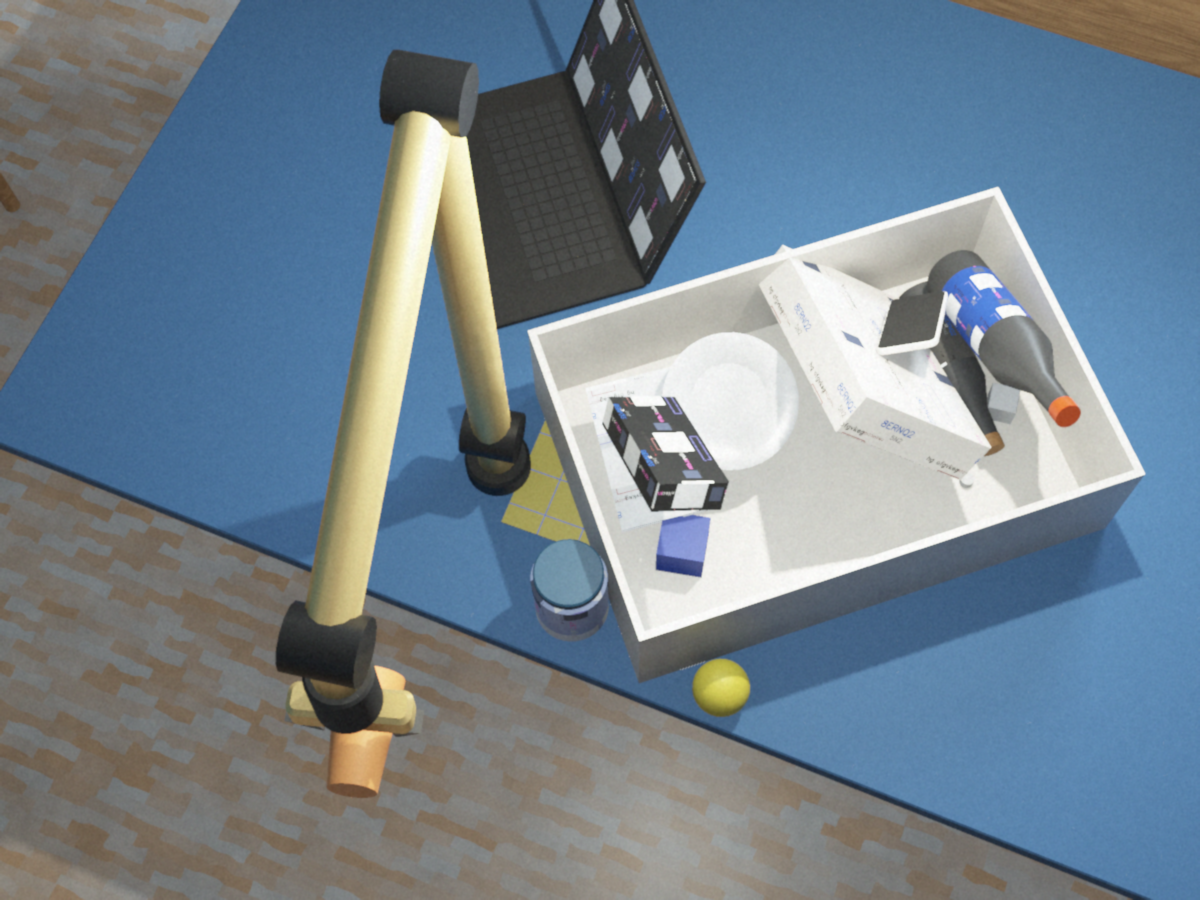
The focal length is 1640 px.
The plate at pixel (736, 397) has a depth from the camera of 6.4 feet.
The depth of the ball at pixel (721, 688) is 6.1 feet.
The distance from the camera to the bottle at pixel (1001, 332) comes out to 6.2 feet.
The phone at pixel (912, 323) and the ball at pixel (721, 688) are 1.6 feet apart.
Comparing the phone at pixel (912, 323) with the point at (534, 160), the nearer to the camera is the phone at pixel (912, 323).
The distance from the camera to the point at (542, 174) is 7.2 feet.
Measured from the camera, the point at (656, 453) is 5.9 feet away.
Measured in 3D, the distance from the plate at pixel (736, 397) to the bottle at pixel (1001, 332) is 1.0 feet.
